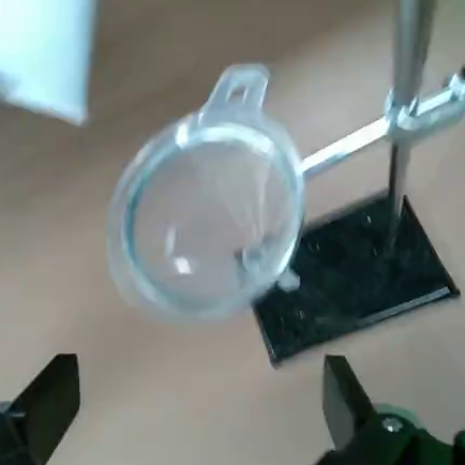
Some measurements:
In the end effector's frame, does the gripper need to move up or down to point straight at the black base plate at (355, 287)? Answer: down
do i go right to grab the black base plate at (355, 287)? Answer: yes
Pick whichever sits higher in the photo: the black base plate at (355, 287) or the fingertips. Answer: the black base plate at (355, 287)
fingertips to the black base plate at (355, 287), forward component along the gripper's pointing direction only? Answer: roughly 287 millimetres
